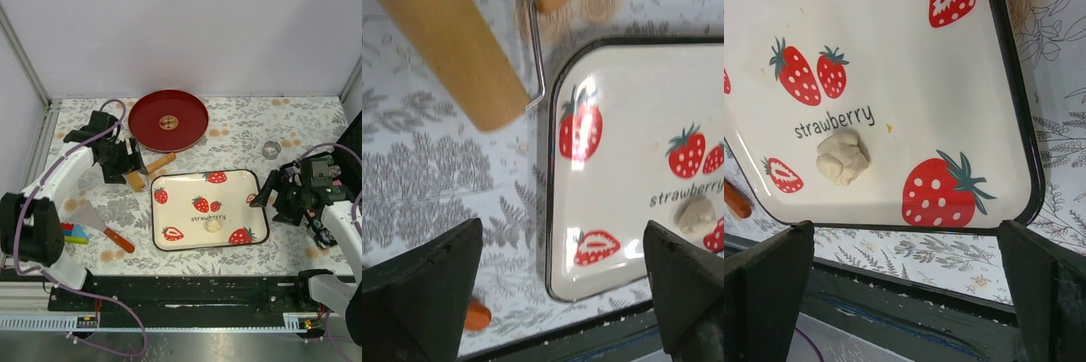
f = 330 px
[request] closer to camera: the spot at column 659, row 208 or the wooden rolling pin at column 459, row 57? Reply in plain English.
[reply] From the camera's viewpoint, the closer of the spot at column 659, row 208 and the wooden rolling pin at column 459, row 57 is the wooden rolling pin at column 459, row 57.
[request] Which is nearer to the camera, would you say: the spot at column 612, row 134 or the spot at column 374, row 271? Reply in plain English.
[reply] Depth-wise, of the spot at column 612, row 134 and the spot at column 374, row 271, the nearer is the spot at column 374, row 271.
[request] camera to the spot at column 400, row 310 distance pls
Reply in plain English.
[reply] The distance between the camera and the spot at column 400, row 310 comes out to 77 millimeters.
[request] Quick one: the spot at column 543, row 195 or the spot at column 496, row 138, which is farther out from the camera? Reply in plain English.
[reply] Between the spot at column 496, row 138 and the spot at column 543, row 195, the one lying at greater depth is the spot at column 543, row 195.
[request] What depth would a depth sensor at the camera report for the spot at column 488, row 106? Reply in plain English.
[reply] From the viewpoint of this photo, the spot at column 488, row 106 is 191 millimeters away.
